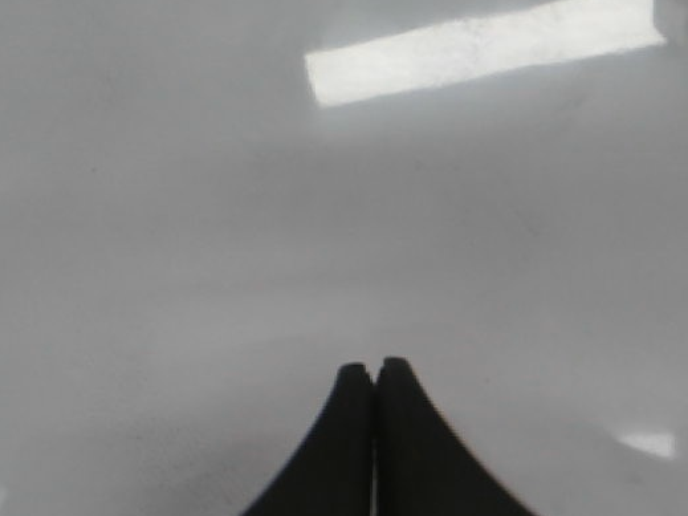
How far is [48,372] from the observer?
0.183 meters

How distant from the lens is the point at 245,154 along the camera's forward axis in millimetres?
177

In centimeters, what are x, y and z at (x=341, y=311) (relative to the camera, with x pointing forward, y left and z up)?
(16.8, 0.1, -1.4)

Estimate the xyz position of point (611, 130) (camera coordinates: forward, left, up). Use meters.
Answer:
(0.156, -0.066, 0.031)

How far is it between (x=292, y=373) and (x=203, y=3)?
0.348 ft

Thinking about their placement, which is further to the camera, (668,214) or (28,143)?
(28,143)

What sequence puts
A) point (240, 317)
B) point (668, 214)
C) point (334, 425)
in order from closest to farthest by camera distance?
point (334, 425)
point (668, 214)
point (240, 317)

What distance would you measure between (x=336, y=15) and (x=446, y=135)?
4.6cm

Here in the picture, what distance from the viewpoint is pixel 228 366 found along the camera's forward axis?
0.173m

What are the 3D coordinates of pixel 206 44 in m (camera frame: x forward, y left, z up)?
(0.183, 0.039, 0.060)

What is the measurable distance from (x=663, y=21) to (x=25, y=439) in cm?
19.7

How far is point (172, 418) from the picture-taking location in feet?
0.573

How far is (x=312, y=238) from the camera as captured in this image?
0.171m

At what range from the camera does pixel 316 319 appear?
0.169m

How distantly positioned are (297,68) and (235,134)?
0.025 metres

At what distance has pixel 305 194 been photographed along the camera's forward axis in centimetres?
17.2

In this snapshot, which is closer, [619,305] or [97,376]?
[619,305]

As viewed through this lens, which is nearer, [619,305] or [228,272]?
[619,305]

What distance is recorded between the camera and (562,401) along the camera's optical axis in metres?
0.153

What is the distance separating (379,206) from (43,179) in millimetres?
97

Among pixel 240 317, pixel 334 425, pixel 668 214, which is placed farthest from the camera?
pixel 240 317

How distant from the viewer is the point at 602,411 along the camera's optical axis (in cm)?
15.1
